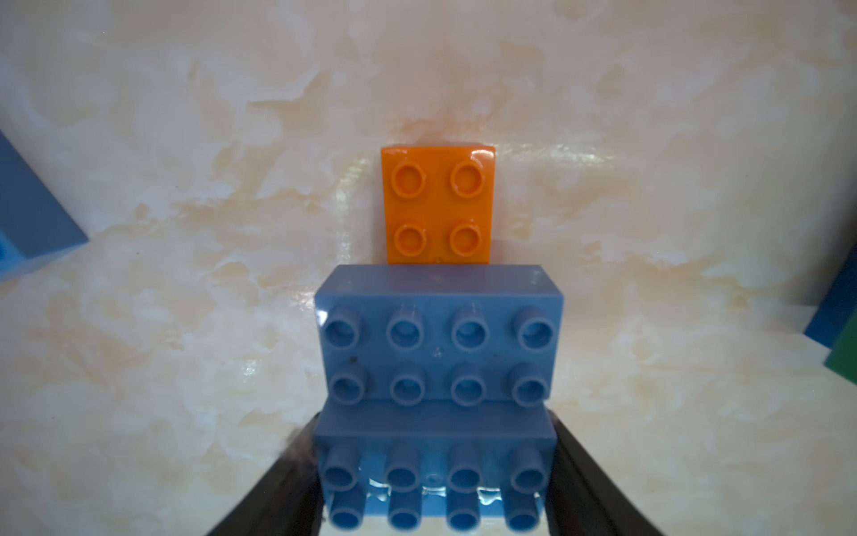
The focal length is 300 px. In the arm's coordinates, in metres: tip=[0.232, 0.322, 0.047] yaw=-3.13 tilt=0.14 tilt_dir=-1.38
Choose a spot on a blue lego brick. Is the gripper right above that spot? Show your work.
Blue lego brick: pixel (430, 458)
Spot straight below the gripper: (428, 435)
Gap right in the picture ≈ 0.001 m
Gap up in the picture ≈ 0.007 m (as if seen from straight overhead; perspective puts the point's pixel below the landing spot)
Picture right, in the arm's axes = (cos(yaw), sin(yaw)) = (cos(-3.13), sin(-3.13)) = (-1.000, -0.012)
Picture up, in the arm's axes = (-sin(yaw), cos(yaw)) = (0.012, -1.000)
Move = gap right * picture right + gap up * picture up = 0.001 * (-1.000, -0.012) + 0.007 * (0.012, -1.000) = (-0.001, -0.007) m
New position = tip + move = (0.232, 0.322) + (-0.001, -0.007) = (0.231, 0.315) m
Distance to move = sqrt((-0.001)^2 + (-0.007)^2) = 0.007 m
Lined up (within 0.02 m)? 0.007 < 0.02, so yes
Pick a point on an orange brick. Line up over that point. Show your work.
Orange brick: pixel (438, 181)
Spot straight below the gripper: (428, 435)
Gap right in the picture ≈ 0.002 m
Gap up in the picture ≈ 0.072 m
Picture right, in the arm's axes = (cos(yaw), sin(yaw)) = (cos(-3.13), sin(-3.13)) = (-1.000, -0.012)
Picture up, in the arm's axes = (-sin(yaw), cos(yaw)) = (0.012, -1.000)
Move = gap right * picture right + gap up * picture up = 0.002 * (-1.000, -0.012) + 0.072 * (0.012, -1.000) = (-0.001, -0.072) m
New position = tip + move = (0.232, 0.322) + (-0.001, -0.072) = (0.231, 0.250) m
Distance to move = sqrt((-0.001)^2 + (-0.072)^2) = 0.072 m
Already lined up (within 0.02 m)? 0.072 >= 0.02, so no
